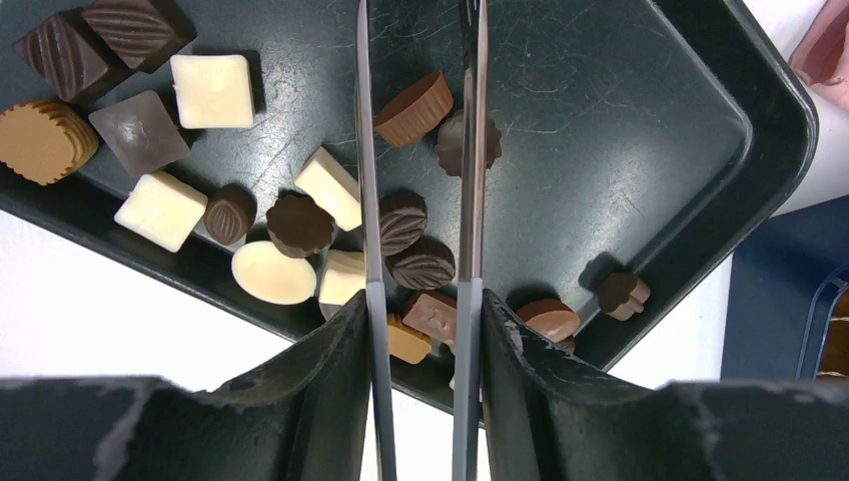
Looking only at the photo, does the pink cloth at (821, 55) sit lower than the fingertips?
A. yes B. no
B.
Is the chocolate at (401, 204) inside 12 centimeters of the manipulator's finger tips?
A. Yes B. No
A.
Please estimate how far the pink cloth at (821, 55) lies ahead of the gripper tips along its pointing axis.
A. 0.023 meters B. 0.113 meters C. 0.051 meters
B.
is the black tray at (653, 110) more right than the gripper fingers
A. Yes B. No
A.
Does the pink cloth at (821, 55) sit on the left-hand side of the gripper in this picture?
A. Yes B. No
B.
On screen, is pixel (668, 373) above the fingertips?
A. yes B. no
B.
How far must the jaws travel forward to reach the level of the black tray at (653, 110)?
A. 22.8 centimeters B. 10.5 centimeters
B.
